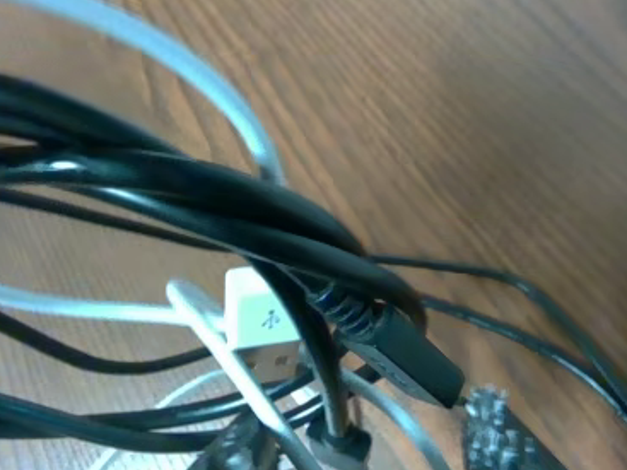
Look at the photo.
Query: The white plug at (262, 315) is the destination. Which way should the black plug at (402, 356) be pushed: left or right?
Result: left
Query: Down or up — which way should the gripper shift in the frame to retreat from the black plug at (402, 356)?
Result: down
